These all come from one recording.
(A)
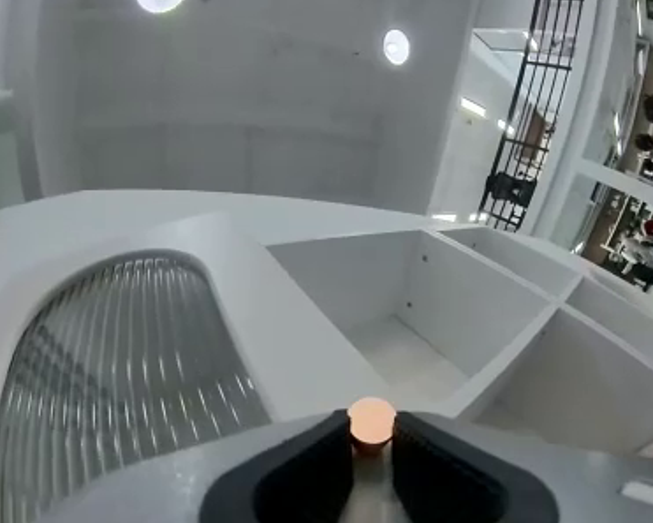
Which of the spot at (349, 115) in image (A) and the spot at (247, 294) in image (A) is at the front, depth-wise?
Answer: spot at (247, 294) in image (A)
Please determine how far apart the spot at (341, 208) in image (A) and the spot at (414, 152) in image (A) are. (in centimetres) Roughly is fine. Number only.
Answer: 415
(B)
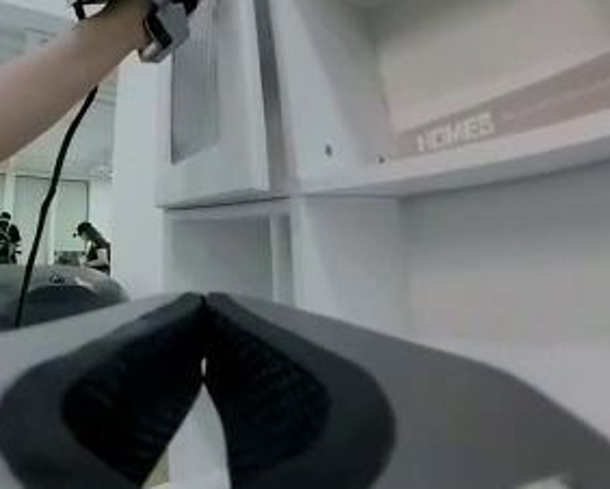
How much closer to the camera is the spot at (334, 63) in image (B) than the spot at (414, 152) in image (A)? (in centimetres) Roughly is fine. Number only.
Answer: 457
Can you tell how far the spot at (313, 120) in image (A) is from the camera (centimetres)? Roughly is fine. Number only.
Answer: 437
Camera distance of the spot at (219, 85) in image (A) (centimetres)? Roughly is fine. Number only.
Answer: 358
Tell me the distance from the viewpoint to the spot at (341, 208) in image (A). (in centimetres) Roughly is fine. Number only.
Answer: 163
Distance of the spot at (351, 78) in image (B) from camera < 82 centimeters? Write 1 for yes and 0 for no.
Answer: 1
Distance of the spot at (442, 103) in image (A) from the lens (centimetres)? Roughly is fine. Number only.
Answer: 446
